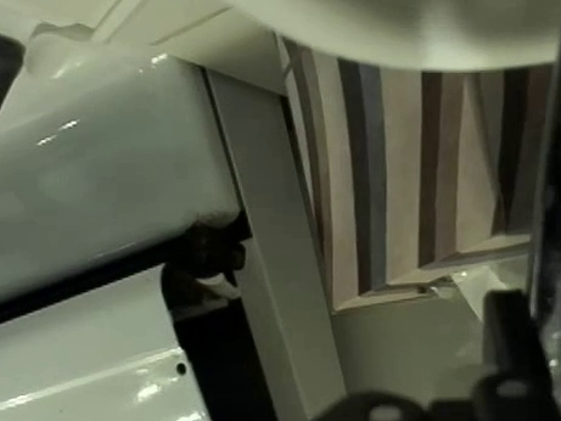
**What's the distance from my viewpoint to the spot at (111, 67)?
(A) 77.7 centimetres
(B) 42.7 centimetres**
(B)

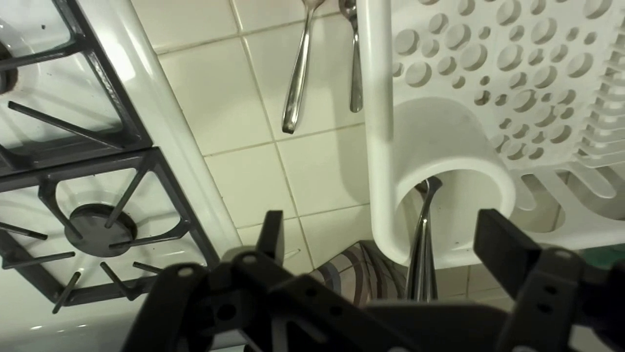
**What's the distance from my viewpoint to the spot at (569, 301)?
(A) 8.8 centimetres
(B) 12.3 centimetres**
(A)

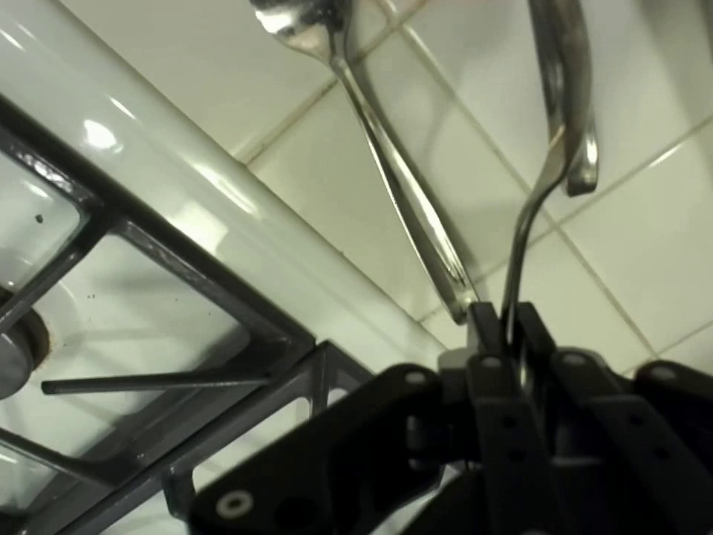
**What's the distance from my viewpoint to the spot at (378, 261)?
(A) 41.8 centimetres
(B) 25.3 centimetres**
(B)

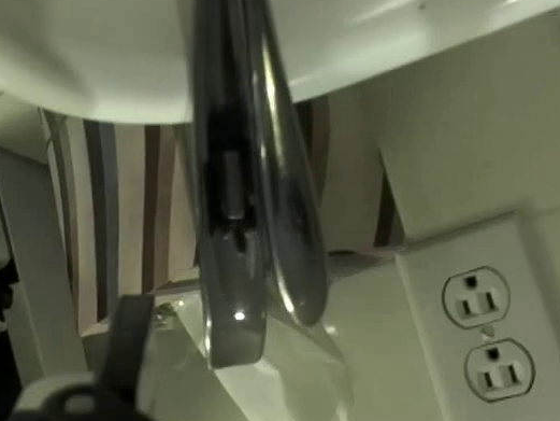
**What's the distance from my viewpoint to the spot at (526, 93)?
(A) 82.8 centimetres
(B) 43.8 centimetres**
(B)

